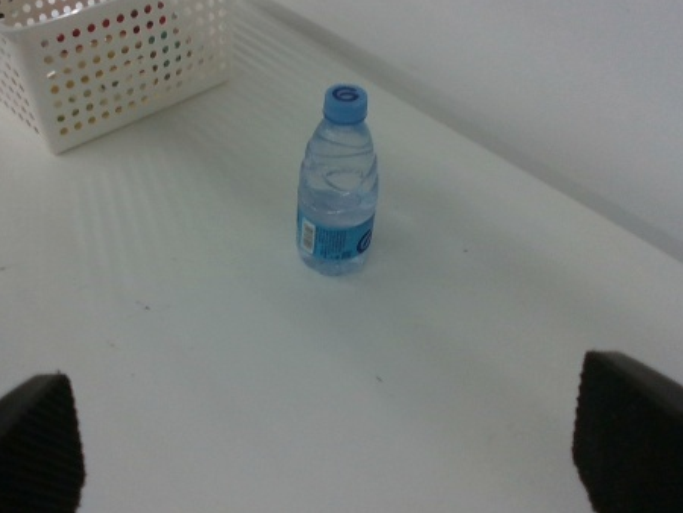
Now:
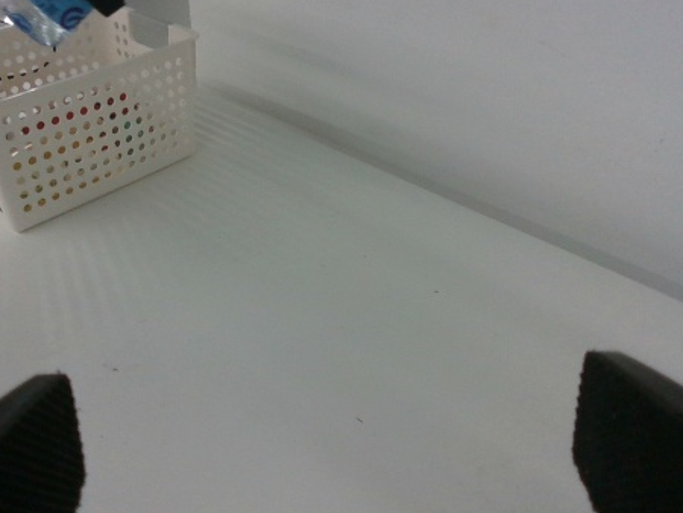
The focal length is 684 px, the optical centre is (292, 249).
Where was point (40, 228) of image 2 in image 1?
[75, 151]
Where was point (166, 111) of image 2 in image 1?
[205, 35]
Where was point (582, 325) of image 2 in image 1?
[608, 298]
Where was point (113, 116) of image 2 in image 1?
[151, 39]
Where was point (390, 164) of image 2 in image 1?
[431, 103]
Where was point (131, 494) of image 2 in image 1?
[159, 433]
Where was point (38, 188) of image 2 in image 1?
[75, 112]
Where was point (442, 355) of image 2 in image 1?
[465, 319]
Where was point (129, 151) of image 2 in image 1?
[166, 75]
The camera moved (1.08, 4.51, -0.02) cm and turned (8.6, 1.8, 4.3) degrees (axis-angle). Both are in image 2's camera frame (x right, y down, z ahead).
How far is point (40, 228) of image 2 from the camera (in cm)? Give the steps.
Match in image 1: (75, 151)
Lens distortion: small
With the camera's turn undone = (75, 151) rotated by (-8.6, -1.8, -4.3) degrees = (50, 271)
Shift in y = 271 - 228 = 43 px
Pixels from centre = 271 - 249 = 22 px
Depth = (focal length · move down - pixels from centre · move ahead) / shift = (684 · 4.51 - 22 · (-0.02)) / 43 = (3084.84 - (-0.44)) / 43 = 3085.28 / 43 = 71.8 cm
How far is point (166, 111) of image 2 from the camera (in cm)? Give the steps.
Match in image 1: (205, 35)
Lens distortion: small
With the camera's turn undone = (205, 35) rotated by (-8.6, -1.8, -4.3) degrees = (175, 150)
Shift in y = 150 - 111 = 39 px
Pixels from centre = 150 - 249 = -99 px
Depth = (focal length · move down - pixels from centre · move ahead) / shift = (684 · 4.51 - (-99) · (-0.02)) / 39 = (3084.84 - 1.98) / 39 = 3082.86 / 39 = 79.0 cm
